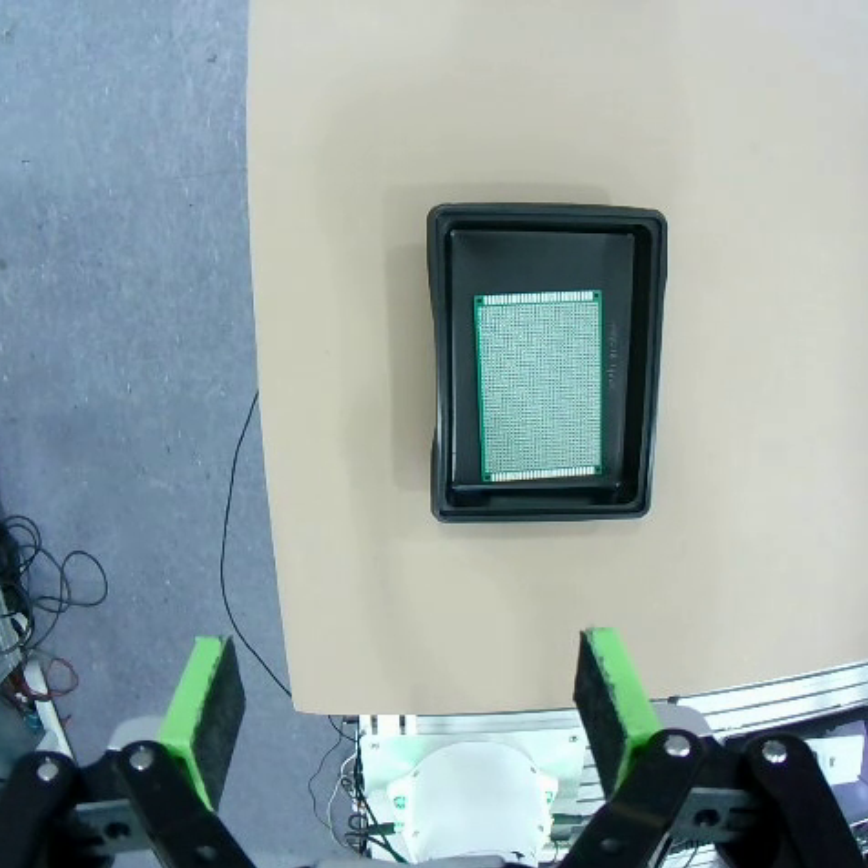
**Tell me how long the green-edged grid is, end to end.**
0.120 meters.

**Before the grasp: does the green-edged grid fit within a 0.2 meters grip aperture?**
Yes.

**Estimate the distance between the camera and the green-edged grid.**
0.406 meters.

